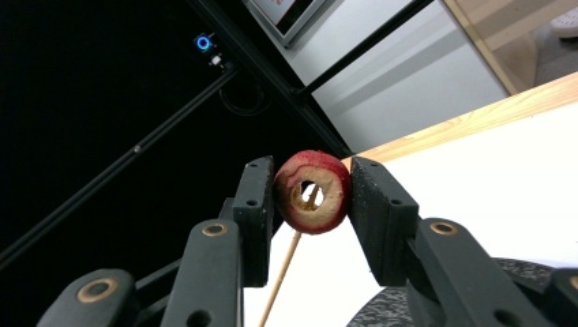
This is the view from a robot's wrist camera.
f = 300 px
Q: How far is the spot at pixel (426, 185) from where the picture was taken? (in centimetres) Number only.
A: 34.6
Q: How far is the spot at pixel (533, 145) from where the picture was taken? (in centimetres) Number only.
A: 27.4
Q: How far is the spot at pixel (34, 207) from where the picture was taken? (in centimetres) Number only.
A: 98.8
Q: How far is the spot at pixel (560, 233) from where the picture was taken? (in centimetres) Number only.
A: 20.0
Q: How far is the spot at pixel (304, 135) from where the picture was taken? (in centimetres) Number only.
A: 157.7
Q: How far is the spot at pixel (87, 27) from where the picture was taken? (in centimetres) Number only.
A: 115.7
